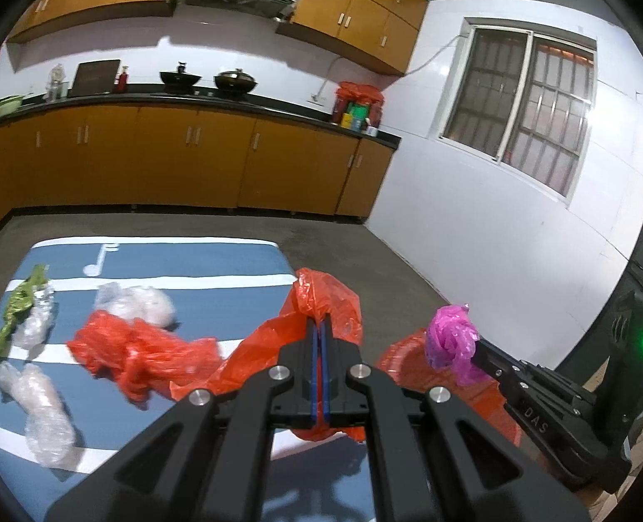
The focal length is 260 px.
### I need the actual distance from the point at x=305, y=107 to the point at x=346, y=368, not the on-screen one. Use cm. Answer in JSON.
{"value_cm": 233}

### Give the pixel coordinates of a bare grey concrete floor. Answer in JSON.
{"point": [353, 254]}

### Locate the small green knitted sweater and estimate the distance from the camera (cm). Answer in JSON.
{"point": null, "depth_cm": null}

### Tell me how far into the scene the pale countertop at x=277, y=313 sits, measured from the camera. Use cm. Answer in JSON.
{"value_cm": null}

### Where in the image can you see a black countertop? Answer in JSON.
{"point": [236, 106]}

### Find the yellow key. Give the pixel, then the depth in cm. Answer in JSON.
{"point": null, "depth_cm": null}

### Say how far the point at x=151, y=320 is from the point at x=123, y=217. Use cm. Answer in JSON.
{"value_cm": 152}

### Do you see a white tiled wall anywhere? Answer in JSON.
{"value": true}

